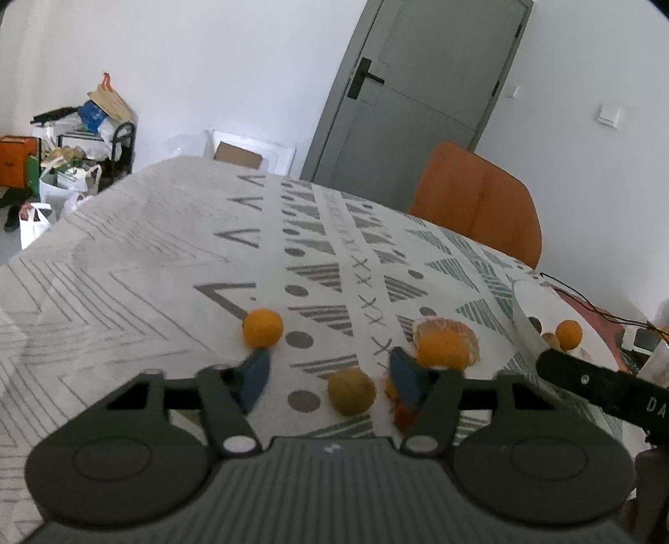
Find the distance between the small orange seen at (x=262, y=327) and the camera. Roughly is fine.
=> 0.18 metres
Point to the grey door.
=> (x=418, y=96)
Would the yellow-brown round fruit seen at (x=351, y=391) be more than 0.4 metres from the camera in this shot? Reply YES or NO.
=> NO
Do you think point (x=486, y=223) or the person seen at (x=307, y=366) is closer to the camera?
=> Person not visible
